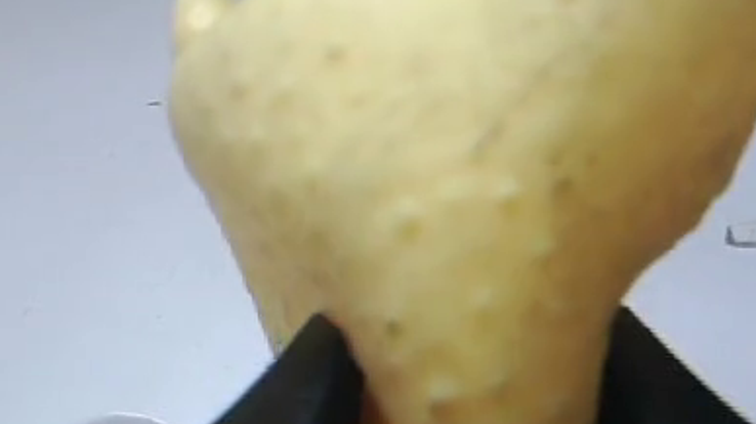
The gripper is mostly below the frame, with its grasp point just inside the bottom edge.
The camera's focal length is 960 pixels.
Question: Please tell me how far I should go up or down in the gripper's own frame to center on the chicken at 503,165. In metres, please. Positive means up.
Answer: 0.038

